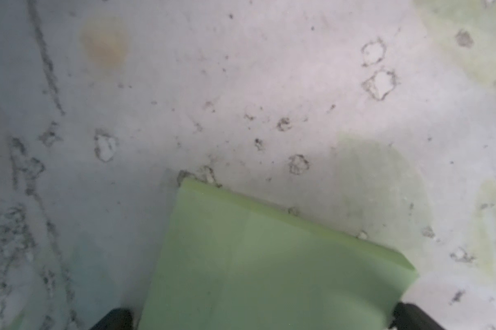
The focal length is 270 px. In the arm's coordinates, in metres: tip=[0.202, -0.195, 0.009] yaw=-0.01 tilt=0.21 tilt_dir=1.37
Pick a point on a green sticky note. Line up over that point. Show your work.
Green sticky note: pixel (274, 296)
Where the gripper would land: (262, 310)
Gap right in the picture ≈ 0.004 m
Gap up in the picture ≈ 0.011 m
Picture right, in the arm's axes = (cos(yaw), sin(yaw)) = (cos(-0.01), sin(-0.01)) = (1.000, -0.010)
Picture up, in the arm's axes = (-sin(yaw), cos(yaw)) = (0.010, 1.000)
Move = gap right · picture right + gap up · picture up = 0.004 · (1.000, -0.010) + 0.011 · (0.010, 1.000) = (0.004, 0.011) m
New position = tip + move = (0.202, -0.195) + (0.004, 0.011) = (0.206, -0.184) m
Distance to move = √(0.004² + 0.011²) = 0.012 m
Lined up before moving (within 0.02 m)? 0.012 < 0.02, so yes
